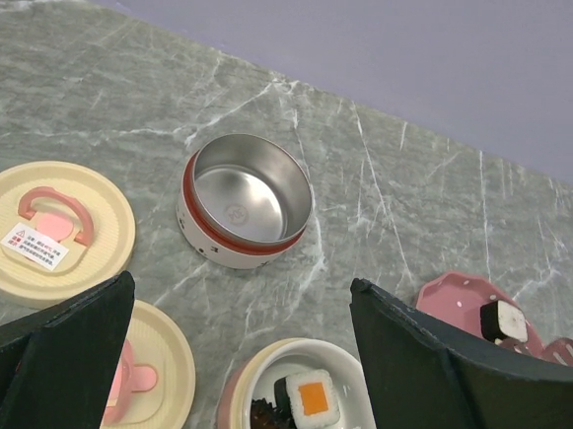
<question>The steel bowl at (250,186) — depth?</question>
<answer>approx. 38.0 centimetres</answer>
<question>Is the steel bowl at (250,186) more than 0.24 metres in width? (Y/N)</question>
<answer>N</answer>
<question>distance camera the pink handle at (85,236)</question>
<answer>approx. 28.7 centimetres</answer>
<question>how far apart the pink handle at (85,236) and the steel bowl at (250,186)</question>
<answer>approx. 16.1 centimetres</answer>
